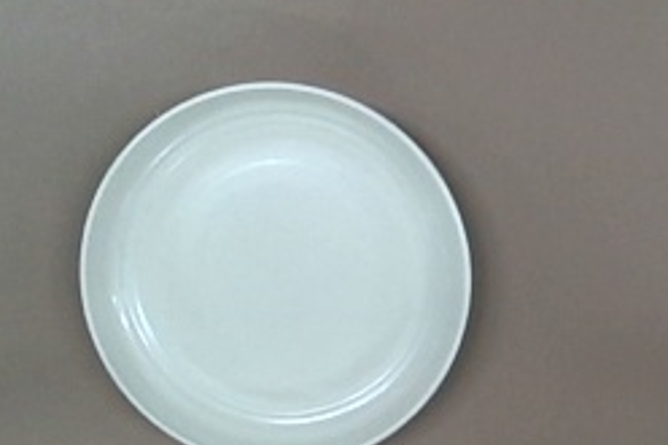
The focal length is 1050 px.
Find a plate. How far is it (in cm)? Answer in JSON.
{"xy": [273, 260], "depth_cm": 54.8}
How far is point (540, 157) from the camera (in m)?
0.55
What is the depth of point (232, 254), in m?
0.55
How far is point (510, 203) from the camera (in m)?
0.55
